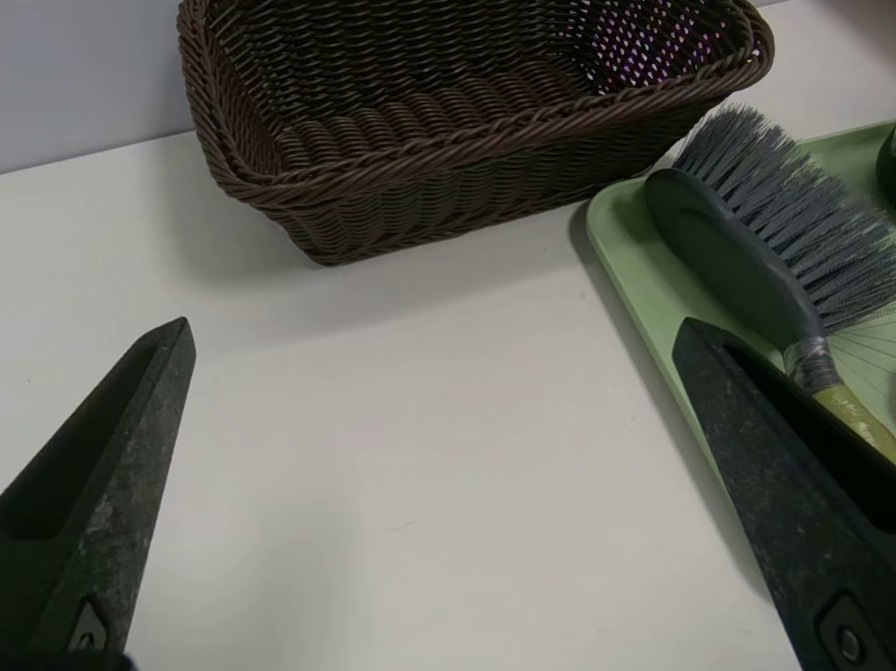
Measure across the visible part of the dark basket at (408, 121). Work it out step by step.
Real size ~ 26.9 cm
Edge pixels: (198, 132), (687, 132)
Size in the image = 687 - 198 = 489 px
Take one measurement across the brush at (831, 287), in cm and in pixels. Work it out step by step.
Real size ~ 8.0 cm
Edge pixels: (771, 344), (890, 234)
Size in the image = sqrt((890 - 771)**2 + (344 - 234)**2) = 162 px
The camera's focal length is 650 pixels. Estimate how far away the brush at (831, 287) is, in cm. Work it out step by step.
Depth = focal length * real size / size in the image = 650 * 8.0 / 162 = 32.1 cm
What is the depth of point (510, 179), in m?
0.36
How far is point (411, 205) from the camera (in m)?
0.35
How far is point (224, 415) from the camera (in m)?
0.35
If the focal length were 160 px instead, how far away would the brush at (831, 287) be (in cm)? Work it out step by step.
Depth = focal length * real size / size in the image = 160 * 8.0 / 162 = 7.9 cm
